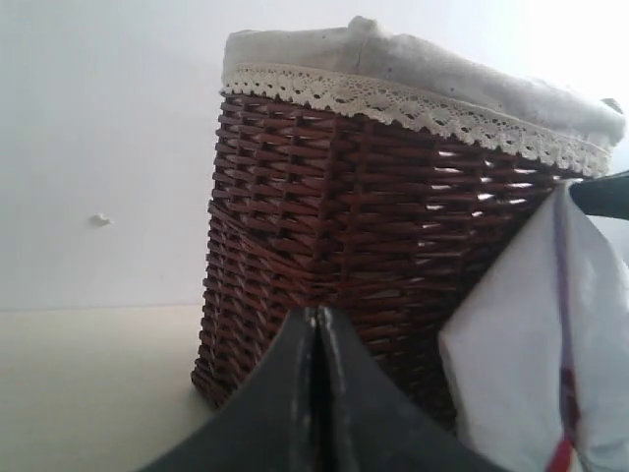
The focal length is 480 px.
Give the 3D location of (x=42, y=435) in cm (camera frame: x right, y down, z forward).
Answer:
(-22.1, 18.0, 39.8)

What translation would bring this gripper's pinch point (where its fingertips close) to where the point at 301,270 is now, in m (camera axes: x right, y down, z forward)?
(-0.010, 0.005, 0.195)

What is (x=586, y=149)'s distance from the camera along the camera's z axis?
1.167 feet

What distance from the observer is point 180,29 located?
1.944 ft

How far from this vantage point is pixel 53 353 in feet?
1.676

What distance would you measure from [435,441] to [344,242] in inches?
9.43

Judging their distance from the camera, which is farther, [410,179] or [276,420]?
[410,179]

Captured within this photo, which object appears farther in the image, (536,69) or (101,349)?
(536,69)

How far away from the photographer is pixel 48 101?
55.4cm

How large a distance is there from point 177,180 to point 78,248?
0.487 ft

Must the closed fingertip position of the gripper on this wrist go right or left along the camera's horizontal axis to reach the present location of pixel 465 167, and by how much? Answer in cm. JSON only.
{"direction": "right", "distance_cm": 9.9}

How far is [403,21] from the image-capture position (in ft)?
2.378

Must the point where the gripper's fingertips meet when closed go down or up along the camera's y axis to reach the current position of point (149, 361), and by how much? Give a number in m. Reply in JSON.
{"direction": "down", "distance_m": 0.128}

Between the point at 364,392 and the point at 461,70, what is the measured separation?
0.258m

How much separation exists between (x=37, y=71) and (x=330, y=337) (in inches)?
22.36

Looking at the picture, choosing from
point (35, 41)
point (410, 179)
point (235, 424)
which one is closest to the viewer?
point (235, 424)

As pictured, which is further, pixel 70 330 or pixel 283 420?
pixel 70 330

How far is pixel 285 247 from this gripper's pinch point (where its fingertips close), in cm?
20.9

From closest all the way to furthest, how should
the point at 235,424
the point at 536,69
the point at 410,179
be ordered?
1. the point at 235,424
2. the point at 410,179
3. the point at 536,69

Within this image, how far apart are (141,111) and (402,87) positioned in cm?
41.5

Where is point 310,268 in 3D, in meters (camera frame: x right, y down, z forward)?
(-0.002, 0.035, 0.309)

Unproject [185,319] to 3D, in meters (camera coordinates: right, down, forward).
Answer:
(-0.169, 0.138, 0.639)

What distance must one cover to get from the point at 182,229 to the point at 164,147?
0.378 ft

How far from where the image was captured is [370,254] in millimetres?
314

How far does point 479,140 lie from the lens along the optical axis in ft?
1.020

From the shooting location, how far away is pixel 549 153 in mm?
337

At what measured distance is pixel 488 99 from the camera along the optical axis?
1.007 feet
